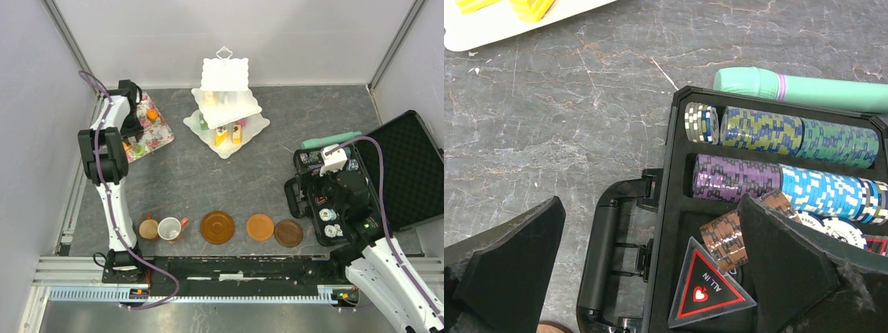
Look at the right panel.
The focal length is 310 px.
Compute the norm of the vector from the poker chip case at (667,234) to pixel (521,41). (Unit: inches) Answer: about 11.5 in
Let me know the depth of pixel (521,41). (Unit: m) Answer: about 0.365 m
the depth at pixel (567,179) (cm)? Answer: about 31.3 cm
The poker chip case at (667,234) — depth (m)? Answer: about 0.252 m
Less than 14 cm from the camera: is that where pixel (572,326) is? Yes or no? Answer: no
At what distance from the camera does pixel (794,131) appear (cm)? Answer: about 27.7 cm
